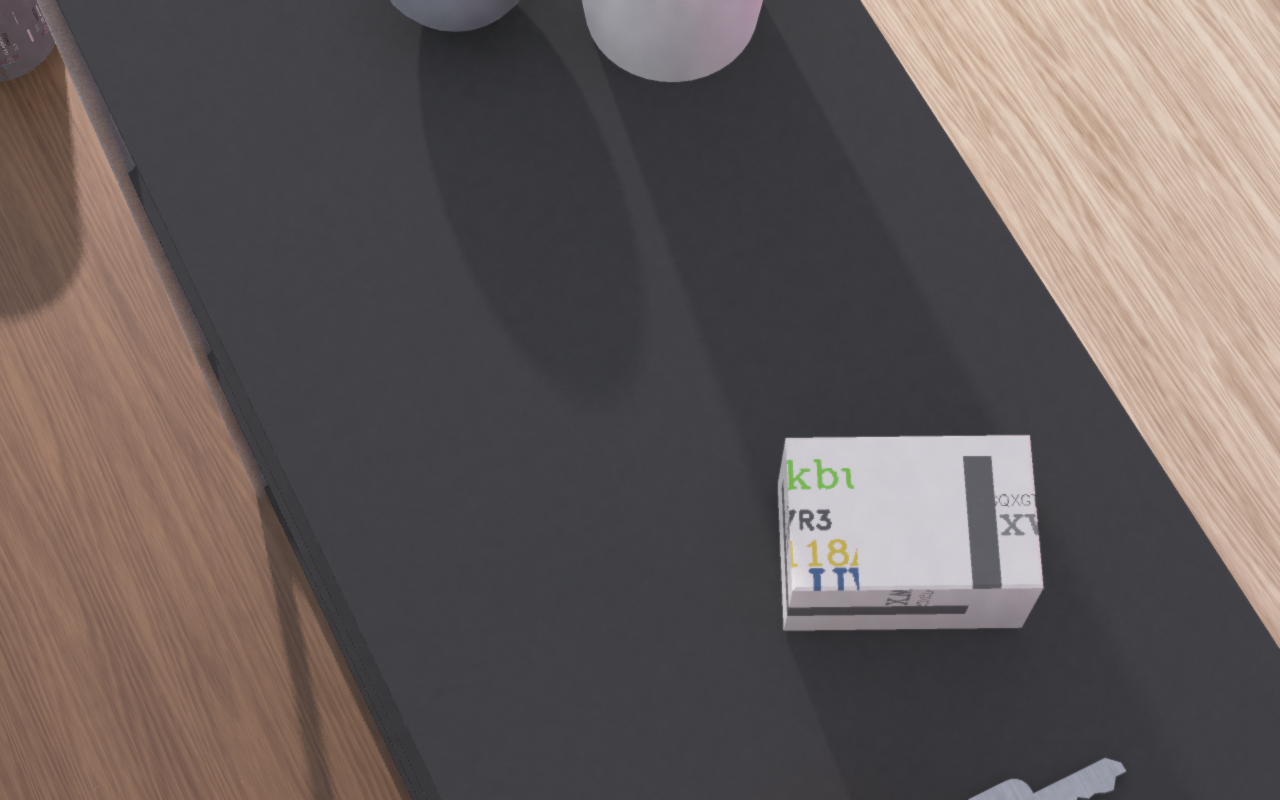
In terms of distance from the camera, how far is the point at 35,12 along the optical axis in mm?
1170

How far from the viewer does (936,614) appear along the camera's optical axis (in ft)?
1.816

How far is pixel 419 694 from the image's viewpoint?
55.9 cm

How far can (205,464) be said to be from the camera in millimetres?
1115

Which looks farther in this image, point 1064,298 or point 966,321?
point 1064,298

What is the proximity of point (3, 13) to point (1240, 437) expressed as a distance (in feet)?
3.602

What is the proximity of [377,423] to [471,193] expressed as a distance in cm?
7.3

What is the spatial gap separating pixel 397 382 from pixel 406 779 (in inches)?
19.07

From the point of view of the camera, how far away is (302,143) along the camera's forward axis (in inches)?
24.42

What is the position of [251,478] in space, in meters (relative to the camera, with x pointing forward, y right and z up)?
(1.083, -0.190, -0.038)

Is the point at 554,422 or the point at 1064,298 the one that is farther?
the point at 1064,298

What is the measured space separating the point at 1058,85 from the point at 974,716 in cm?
147.7

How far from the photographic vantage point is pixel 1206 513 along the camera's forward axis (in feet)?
5.919

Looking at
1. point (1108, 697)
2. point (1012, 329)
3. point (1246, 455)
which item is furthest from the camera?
point (1246, 455)

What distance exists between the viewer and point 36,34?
1181mm

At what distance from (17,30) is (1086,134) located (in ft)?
3.477

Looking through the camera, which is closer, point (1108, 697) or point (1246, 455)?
point (1108, 697)

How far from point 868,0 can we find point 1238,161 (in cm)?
35.7

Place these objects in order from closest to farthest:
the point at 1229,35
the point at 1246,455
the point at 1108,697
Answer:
the point at 1108,697 < the point at 1246,455 < the point at 1229,35

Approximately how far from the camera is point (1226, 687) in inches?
22.05

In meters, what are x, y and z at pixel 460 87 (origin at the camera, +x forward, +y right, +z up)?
(0.628, -0.051, 0.089)

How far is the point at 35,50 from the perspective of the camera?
118.9cm

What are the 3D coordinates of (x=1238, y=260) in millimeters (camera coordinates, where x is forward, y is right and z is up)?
(1894, 513, 119)
